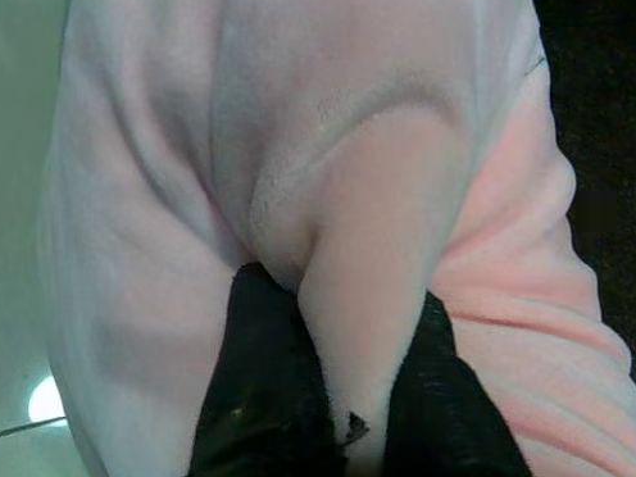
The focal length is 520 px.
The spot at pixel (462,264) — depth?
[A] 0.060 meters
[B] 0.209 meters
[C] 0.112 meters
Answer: [C]
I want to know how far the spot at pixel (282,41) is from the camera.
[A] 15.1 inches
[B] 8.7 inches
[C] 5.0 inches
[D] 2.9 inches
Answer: [D]
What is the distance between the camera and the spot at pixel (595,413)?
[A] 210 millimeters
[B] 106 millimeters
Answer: [B]
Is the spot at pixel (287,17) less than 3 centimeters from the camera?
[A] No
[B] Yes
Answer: [A]
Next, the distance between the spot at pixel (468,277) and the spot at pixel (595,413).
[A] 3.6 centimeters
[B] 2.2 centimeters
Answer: [A]
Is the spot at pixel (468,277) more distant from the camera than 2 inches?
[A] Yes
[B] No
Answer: [A]
